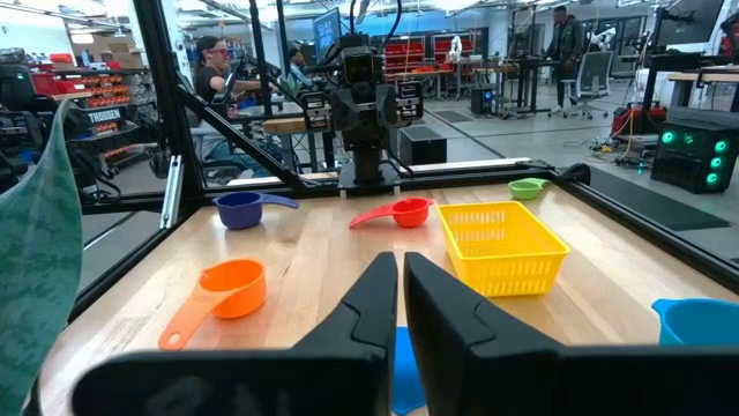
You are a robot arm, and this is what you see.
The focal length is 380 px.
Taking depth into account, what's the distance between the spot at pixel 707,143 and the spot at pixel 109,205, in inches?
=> 165.1 in
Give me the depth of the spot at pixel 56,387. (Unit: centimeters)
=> 32.1 cm
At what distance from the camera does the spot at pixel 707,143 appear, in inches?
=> 124.1 in
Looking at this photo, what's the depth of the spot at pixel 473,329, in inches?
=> 2.5 in
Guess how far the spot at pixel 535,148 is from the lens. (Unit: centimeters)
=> 437.6 cm
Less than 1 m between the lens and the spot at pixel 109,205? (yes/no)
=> Yes
